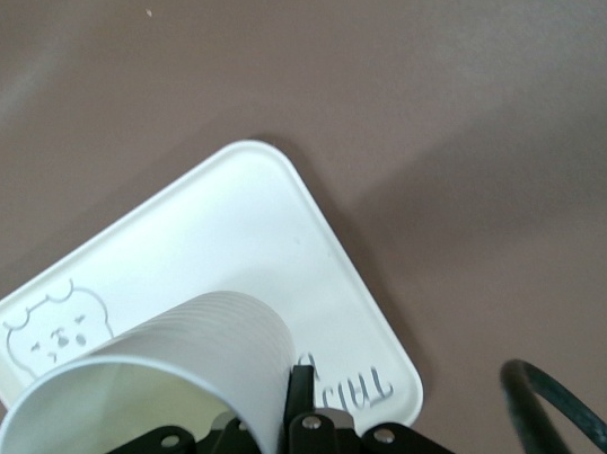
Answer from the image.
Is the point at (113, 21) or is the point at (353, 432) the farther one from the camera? point at (113, 21)
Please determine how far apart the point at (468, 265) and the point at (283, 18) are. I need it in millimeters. 193
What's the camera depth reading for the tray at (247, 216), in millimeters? 295
